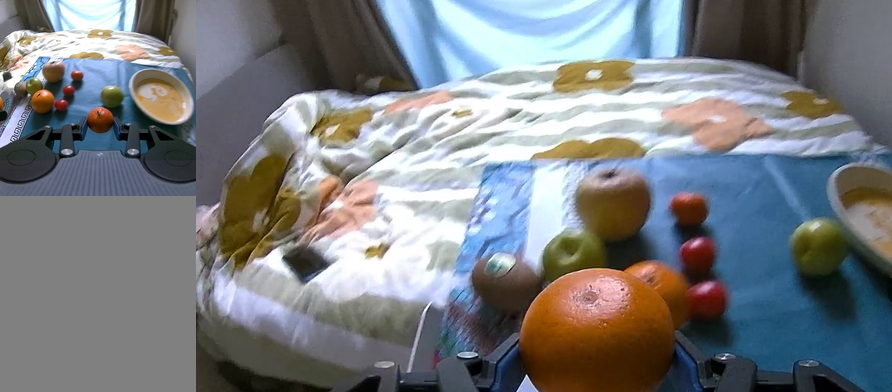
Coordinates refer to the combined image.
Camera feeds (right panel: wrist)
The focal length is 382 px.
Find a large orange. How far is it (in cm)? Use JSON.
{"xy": [597, 342], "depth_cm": 11.3}
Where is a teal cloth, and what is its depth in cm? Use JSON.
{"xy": [833, 344], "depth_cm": 26.3}
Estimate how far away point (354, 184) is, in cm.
83.2
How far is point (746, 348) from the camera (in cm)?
27.1
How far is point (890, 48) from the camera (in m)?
0.798
